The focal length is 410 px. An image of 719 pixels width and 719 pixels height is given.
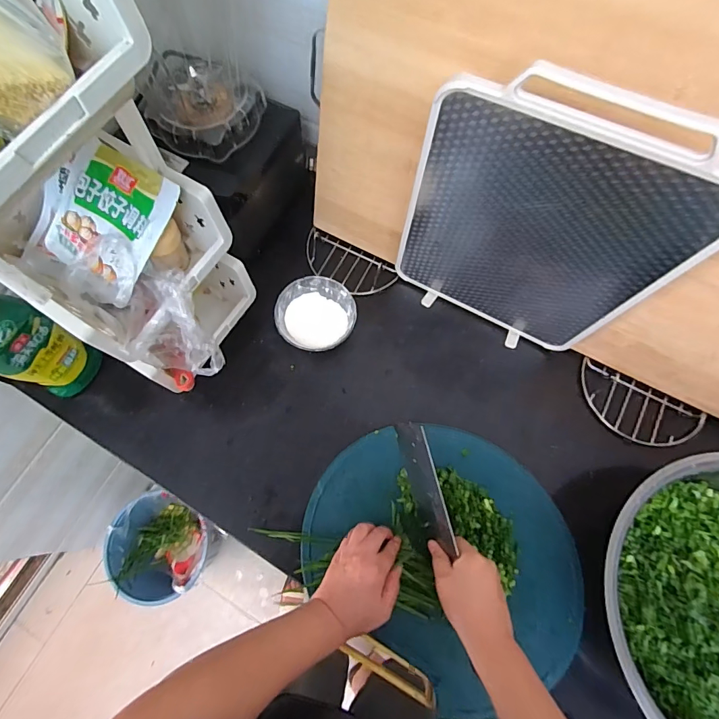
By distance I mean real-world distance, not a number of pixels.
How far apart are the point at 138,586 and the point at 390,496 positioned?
79.6 centimetres

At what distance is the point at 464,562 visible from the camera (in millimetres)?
470

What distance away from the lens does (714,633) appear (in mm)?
493

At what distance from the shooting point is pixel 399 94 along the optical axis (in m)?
0.48

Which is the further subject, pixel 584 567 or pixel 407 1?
pixel 584 567

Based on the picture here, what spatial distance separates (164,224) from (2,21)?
0.707ft

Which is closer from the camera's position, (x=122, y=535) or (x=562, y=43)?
(x=562, y=43)

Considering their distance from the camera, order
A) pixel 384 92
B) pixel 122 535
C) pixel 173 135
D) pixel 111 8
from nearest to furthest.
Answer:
pixel 111 8, pixel 384 92, pixel 173 135, pixel 122 535

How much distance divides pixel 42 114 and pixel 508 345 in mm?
626

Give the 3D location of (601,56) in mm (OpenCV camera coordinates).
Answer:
(213, -271, 383)

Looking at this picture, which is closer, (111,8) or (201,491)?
(111,8)

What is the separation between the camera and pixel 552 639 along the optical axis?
0.54 meters

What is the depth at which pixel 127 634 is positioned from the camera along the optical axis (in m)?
1.16

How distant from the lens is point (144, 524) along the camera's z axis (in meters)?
1.08

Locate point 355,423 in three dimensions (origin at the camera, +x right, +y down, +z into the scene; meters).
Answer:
(-0.010, 0.094, 0.620)

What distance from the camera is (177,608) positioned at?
1171 millimetres

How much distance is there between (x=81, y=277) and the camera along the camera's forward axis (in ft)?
1.42

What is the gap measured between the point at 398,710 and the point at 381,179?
3.181 feet

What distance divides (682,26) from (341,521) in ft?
1.99

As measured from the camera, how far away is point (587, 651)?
0.55 meters

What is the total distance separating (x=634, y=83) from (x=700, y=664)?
0.60m

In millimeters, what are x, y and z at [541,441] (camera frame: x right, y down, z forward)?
(267, 120, 650)

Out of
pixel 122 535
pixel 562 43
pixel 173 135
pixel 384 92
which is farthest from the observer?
pixel 122 535
